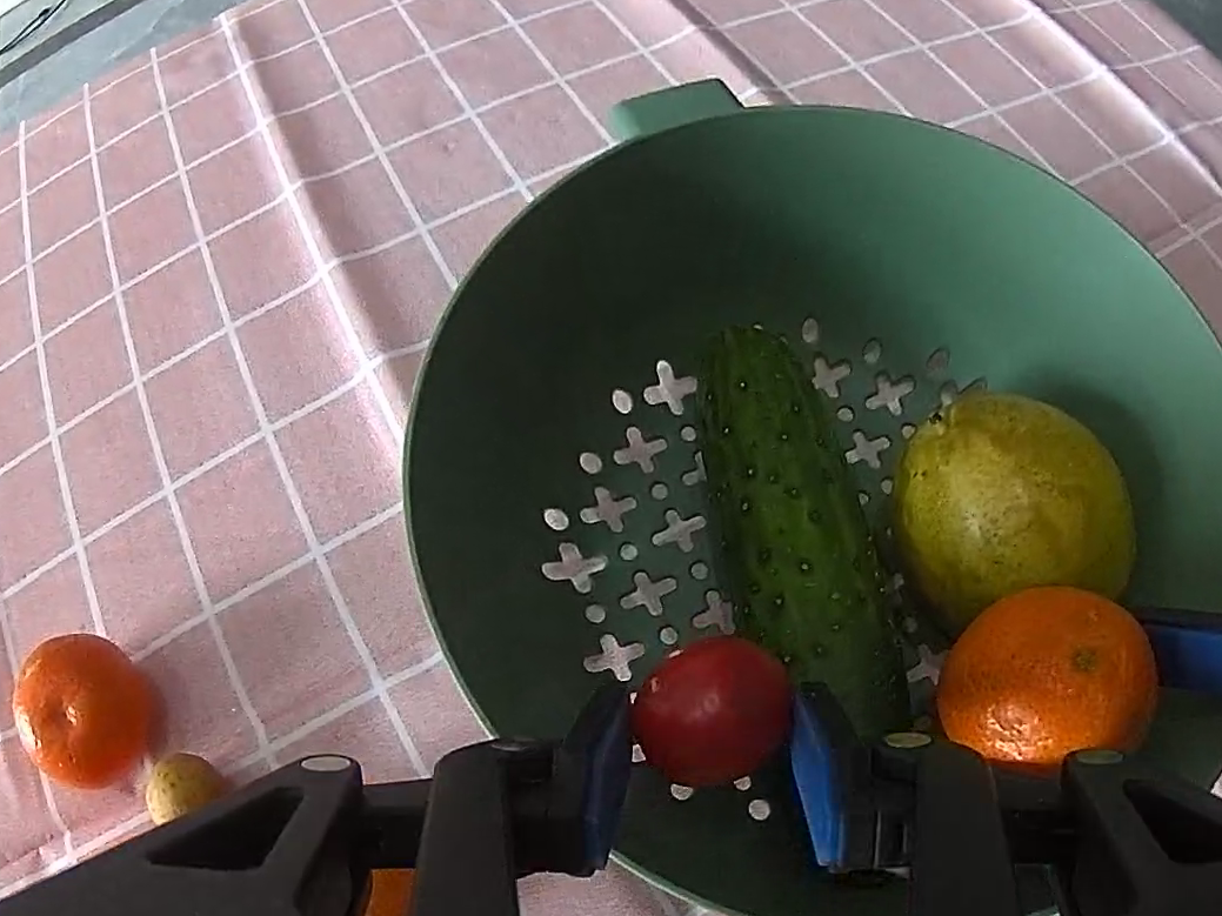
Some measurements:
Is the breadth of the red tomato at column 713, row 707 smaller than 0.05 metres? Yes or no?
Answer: yes
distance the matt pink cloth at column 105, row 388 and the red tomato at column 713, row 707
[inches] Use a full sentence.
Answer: The matt pink cloth at column 105, row 388 and the red tomato at column 713, row 707 are 9.7 inches apart.
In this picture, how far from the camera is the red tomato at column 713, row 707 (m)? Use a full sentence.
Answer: The depth of the red tomato at column 713, row 707 is 0.144 metres.
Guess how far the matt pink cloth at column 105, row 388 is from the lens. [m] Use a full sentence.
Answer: The matt pink cloth at column 105, row 388 appears at a camera distance of 0.248 metres.
